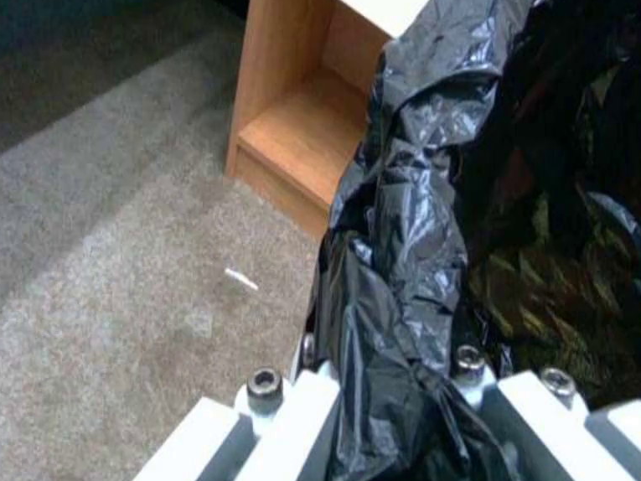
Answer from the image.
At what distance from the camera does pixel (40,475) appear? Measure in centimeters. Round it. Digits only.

38

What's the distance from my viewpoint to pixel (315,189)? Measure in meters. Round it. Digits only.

0.62

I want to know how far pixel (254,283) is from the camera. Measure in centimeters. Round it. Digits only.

57

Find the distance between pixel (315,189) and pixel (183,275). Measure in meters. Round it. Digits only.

0.21

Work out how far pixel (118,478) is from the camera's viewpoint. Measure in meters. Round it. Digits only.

0.40

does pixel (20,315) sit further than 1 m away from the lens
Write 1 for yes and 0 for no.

0

